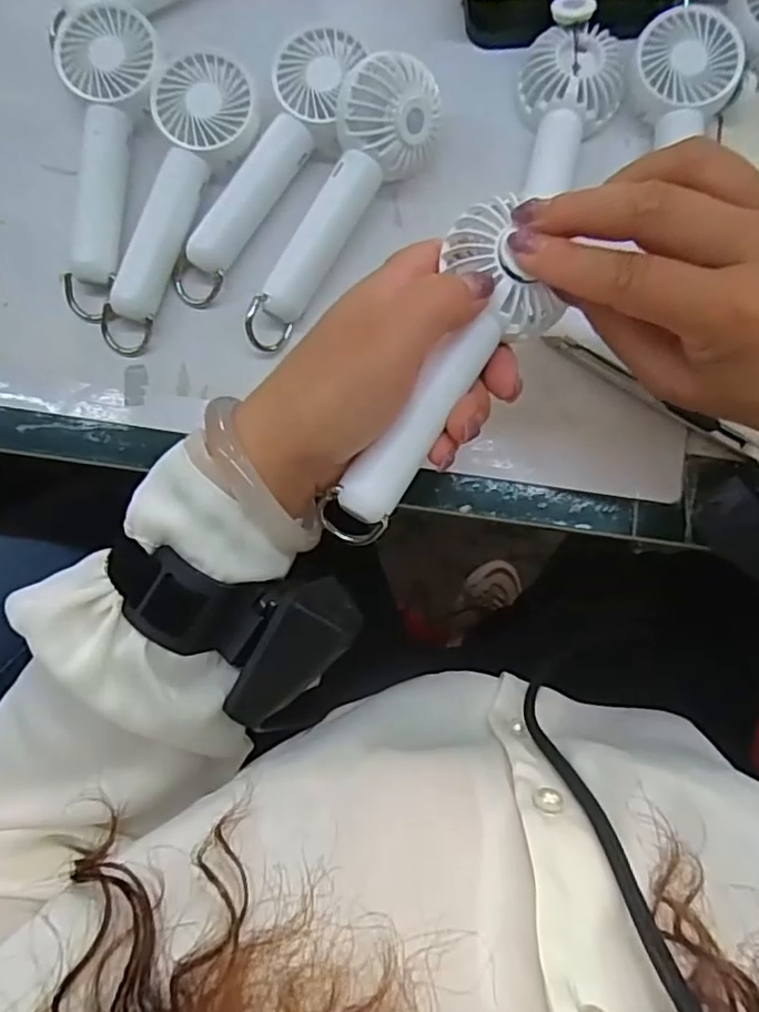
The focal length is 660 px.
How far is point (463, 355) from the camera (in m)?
0.256
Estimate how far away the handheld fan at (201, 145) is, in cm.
36.3
